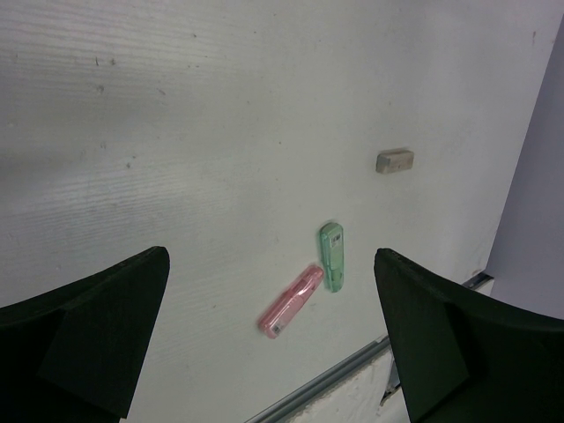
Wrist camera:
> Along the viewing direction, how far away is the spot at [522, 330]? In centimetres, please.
5.8 centimetres.
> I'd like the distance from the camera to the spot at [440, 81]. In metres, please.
0.397 metres.
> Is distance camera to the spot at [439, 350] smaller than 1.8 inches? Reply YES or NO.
NO.
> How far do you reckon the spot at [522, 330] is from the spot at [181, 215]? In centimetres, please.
21.7 centimetres.
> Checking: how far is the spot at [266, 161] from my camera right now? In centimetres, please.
27.5 centimetres.
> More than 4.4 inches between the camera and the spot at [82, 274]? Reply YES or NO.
YES.
